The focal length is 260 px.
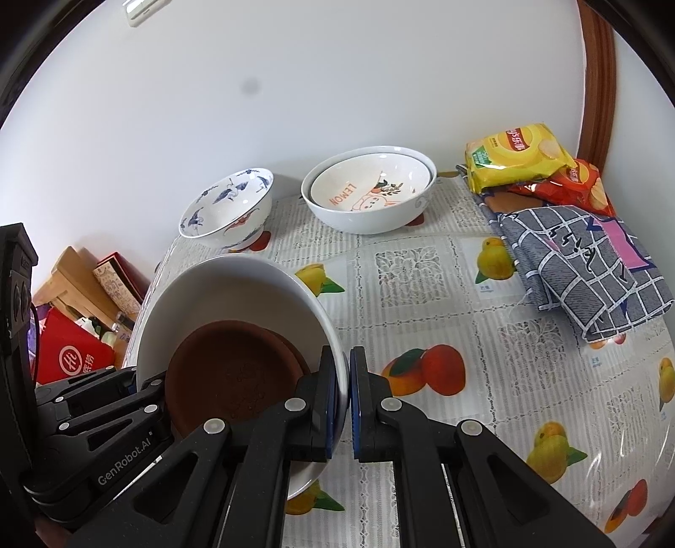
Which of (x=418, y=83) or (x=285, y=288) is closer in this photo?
(x=285, y=288)

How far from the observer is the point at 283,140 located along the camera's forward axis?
15.73 inches

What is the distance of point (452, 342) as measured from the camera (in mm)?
243

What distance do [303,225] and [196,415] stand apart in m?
0.35

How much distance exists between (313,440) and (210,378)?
0.07 metres

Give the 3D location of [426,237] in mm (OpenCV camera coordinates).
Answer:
(109, -65, 323)

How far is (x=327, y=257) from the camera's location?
1.142ft

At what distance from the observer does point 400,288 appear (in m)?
0.29

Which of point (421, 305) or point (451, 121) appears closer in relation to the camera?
point (421, 305)

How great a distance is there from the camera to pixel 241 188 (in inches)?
17.19

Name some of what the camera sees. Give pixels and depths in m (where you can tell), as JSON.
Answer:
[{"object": "fruit-print tablecloth", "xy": [422, 261], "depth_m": 0.304}, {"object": "checked cloth", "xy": [578, 261]}]

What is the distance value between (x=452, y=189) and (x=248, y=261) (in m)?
0.38

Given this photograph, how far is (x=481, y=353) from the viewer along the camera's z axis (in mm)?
227

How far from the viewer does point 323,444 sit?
65 millimetres

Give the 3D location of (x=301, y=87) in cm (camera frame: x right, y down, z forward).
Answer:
(-6.7, -32.3, 32.7)

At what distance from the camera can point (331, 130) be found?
38.9cm

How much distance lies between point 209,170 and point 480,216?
0.49 meters

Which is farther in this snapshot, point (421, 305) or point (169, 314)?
point (421, 305)
